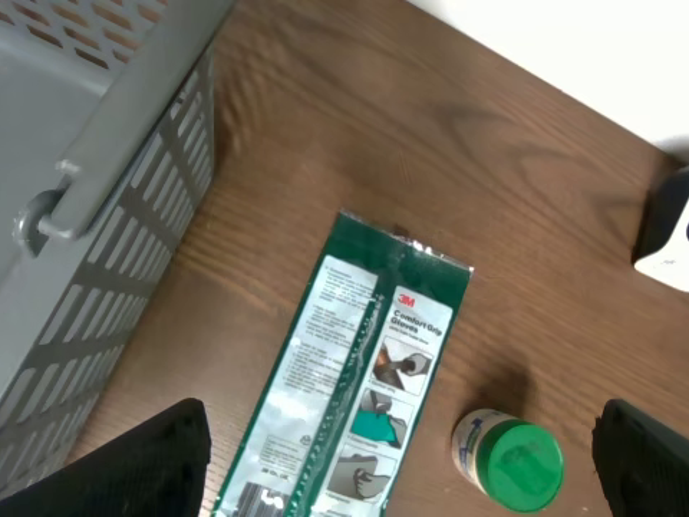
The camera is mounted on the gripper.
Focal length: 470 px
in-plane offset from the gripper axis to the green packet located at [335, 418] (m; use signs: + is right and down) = (-0.06, 0.22)
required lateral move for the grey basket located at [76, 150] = left
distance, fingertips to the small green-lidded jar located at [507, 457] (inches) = 12
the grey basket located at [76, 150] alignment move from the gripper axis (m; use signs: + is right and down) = (-0.10, -0.04)
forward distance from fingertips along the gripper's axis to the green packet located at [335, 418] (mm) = 224
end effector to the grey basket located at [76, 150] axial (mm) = 66
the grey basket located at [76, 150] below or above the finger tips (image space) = above
